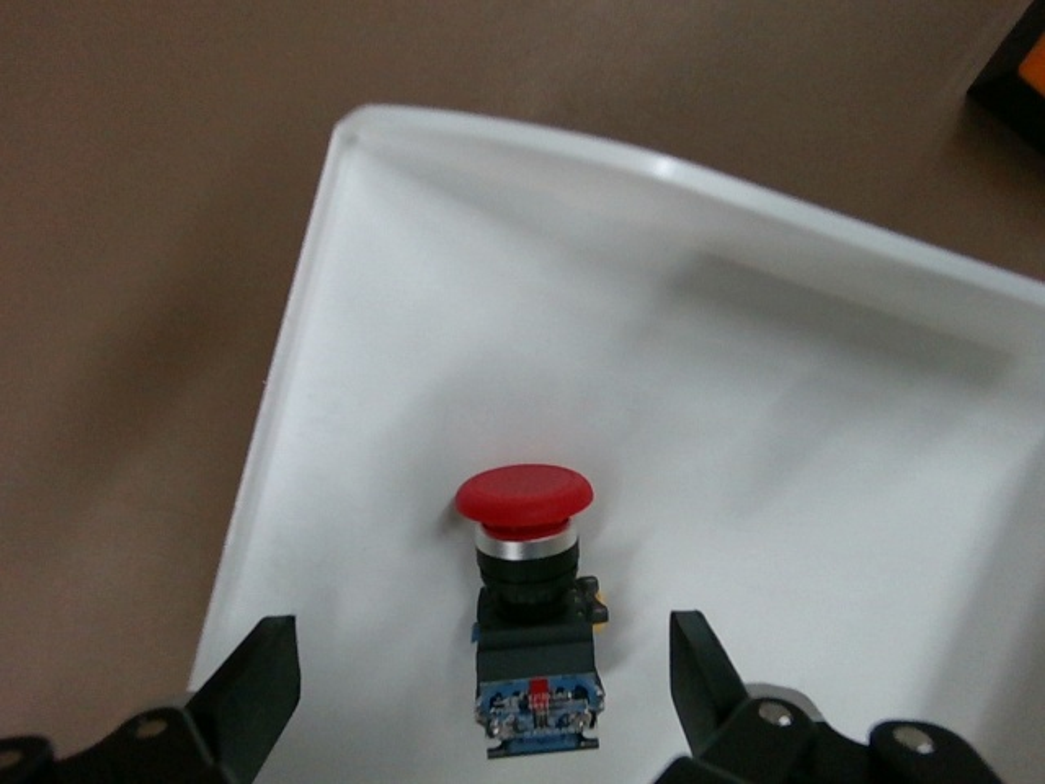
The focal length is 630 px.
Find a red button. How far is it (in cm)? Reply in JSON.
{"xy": [520, 502], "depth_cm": 18.4}
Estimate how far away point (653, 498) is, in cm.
21.3
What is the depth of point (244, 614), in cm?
19.9
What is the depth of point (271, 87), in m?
0.313
